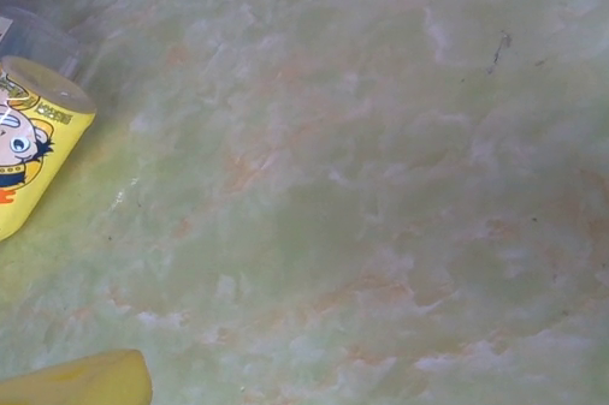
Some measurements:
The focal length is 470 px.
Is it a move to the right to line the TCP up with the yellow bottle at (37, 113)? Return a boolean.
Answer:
false
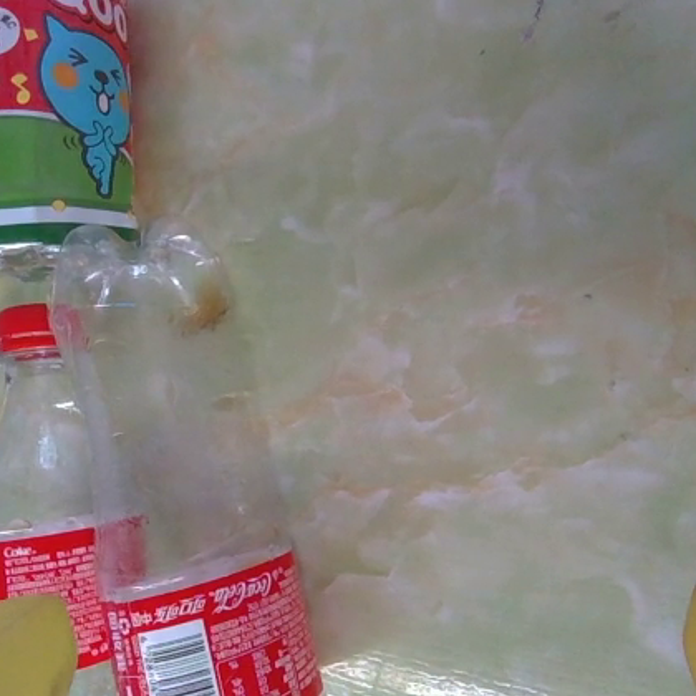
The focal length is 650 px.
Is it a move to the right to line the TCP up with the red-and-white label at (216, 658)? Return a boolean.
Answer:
false
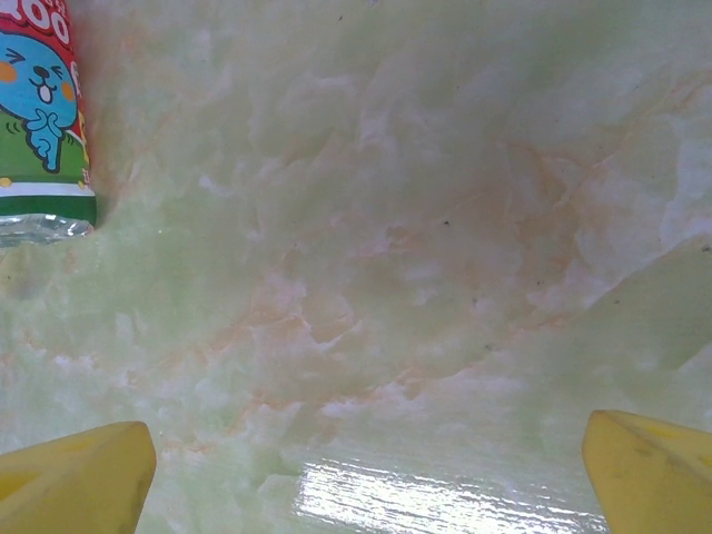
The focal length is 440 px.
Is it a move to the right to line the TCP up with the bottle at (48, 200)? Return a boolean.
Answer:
false
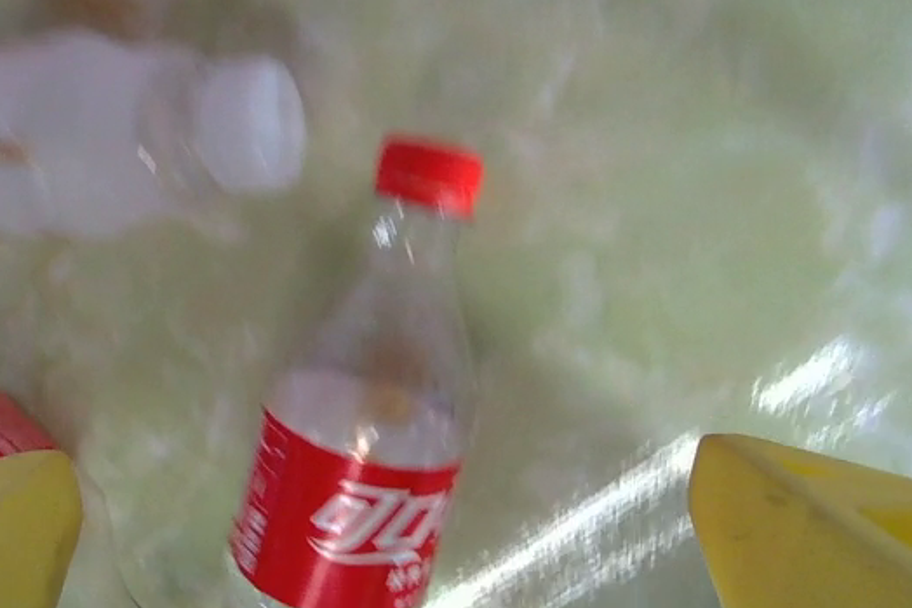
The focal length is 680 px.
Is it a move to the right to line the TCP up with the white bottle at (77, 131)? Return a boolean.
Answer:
false
